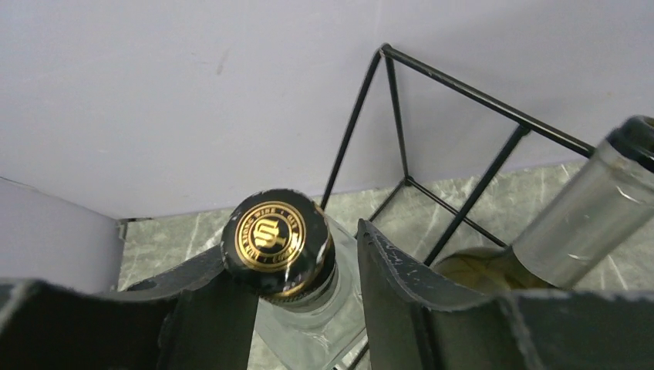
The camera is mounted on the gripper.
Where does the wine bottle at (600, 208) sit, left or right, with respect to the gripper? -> right
